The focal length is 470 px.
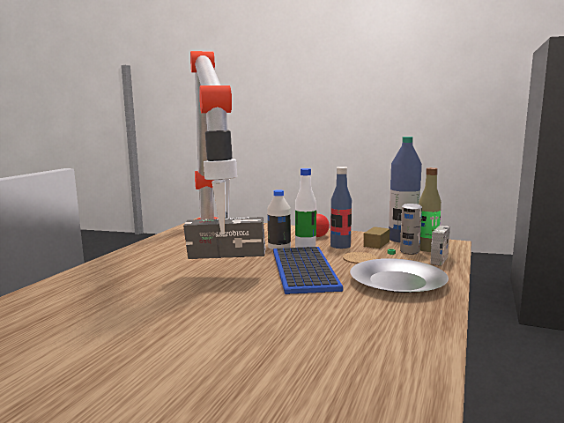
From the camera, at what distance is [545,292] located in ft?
7.660

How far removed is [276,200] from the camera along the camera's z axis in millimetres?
1328

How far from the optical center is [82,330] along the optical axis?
2.845ft

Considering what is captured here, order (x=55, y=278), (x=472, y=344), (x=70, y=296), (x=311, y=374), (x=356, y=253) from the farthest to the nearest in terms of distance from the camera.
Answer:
(x=472, y=344)
(x=356, y=253)
(x=55, y=278)
(x=70, y=296)
(x=311, y=374)

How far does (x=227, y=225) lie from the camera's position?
1.081 meters

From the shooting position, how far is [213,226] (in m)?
1.083

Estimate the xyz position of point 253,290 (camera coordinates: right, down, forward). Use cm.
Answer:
(-6.4, 17.7, 104.6)

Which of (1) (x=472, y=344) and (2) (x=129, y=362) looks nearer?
(2) (x=129, y=362)

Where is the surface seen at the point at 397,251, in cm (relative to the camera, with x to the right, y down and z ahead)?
(32.6, 11.3, 131.3)

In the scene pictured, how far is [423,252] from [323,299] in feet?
1.444

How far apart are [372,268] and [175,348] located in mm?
544

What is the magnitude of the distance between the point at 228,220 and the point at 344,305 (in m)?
0.335

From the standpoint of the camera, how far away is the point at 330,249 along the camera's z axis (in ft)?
4.385

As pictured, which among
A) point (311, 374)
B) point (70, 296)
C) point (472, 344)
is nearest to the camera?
point (311, 374)

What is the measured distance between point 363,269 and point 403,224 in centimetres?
22.2

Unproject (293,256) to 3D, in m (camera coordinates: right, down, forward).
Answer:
(0.031, 0.120, 1.232)

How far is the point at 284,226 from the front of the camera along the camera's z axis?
133.0cm

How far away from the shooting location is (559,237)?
226.1cm

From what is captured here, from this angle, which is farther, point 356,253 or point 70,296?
point 356,253

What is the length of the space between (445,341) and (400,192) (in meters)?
0.627

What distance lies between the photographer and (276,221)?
1.324 m

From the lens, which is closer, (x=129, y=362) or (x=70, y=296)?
(x=129, y=362)

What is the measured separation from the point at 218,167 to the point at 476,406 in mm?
1402
